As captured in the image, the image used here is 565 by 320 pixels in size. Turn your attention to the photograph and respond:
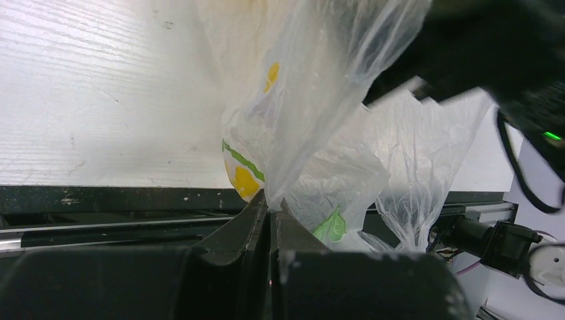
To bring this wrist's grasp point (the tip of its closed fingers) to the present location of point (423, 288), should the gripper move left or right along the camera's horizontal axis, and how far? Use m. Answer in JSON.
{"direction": "right", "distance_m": 0.020}

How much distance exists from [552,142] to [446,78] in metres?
0.060

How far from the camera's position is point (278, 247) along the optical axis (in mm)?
77

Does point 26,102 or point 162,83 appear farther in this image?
point 162,83

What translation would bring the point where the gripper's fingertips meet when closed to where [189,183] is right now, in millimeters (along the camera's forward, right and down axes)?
(122, -81, 1)

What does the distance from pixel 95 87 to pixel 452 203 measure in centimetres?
60.4

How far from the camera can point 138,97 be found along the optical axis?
23.4 cm

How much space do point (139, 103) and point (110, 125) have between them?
28 millimetres

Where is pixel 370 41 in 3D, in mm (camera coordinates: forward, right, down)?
(145, 45, -62)

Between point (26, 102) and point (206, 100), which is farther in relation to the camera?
point (206, 100)

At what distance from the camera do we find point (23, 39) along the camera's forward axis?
19.1 cm

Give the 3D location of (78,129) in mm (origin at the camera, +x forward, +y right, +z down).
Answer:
(217, -154, -26)

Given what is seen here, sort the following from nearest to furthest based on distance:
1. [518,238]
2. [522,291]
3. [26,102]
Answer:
[26,102]
[518,238]
[522,291]

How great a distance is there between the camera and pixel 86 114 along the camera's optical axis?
0.218 m

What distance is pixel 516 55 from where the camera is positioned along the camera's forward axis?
0.370 feet

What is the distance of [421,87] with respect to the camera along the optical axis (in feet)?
0.494

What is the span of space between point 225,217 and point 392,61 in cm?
22.5

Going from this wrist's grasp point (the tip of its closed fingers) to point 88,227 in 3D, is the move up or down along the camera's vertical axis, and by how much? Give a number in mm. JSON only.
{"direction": "down", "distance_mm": 36}

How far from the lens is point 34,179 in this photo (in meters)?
0.209

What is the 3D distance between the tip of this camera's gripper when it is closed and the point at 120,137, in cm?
15.6

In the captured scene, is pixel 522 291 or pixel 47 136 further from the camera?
pixel 522 291

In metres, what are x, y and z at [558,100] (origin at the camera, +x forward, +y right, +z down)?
(0.121, 0.118, -0.027)

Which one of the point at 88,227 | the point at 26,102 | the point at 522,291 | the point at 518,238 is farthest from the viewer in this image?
the point at 522,291

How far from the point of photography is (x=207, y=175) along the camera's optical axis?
0.279m

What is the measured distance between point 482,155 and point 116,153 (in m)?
0.655

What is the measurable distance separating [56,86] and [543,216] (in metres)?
0.947

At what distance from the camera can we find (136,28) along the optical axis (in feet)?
0.734
